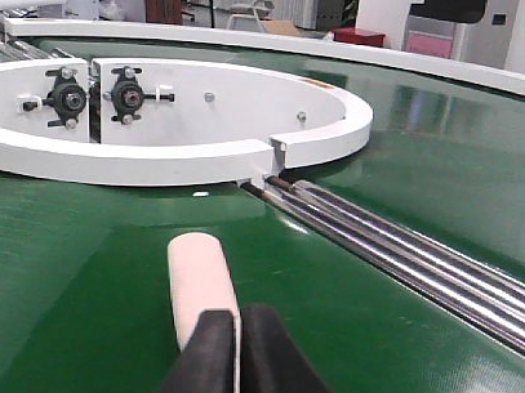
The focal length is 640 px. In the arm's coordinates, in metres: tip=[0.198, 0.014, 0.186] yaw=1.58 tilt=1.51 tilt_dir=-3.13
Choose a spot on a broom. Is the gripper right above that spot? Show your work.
Broom: pixel (203, 278)
Spot straight below the gripper: below the picture
Offset right in the picture ≈ -0.005 m
Offset up in the picture ≈ 0.240 m
Picture right, in the arm's axes = (cos(yaw), sin(yaw)) = (cos(1.58), sin(1.58)) = (-0.009, 1.000)
Picture up, in the arm's axes = (-sin(yaw), cos(yaw)) = (-1.000, -0.009)
Move = offset right * picture right + offset up * picture up = -0.005 * (-0.009, 1.000) + 0.240 * (-1.000, -0.009) = (-0.240, -0.007) m
Goal = tip + move = (0.198, 0.014) + (-0.240, -0.007) = (-0.042, 0.007) m
Length of the move = sqrt((-0.240)^2 + (-0.007)^2) = 0.240 m
Lined up (within 0.02 m)? 0.240 >= 0.02, so no
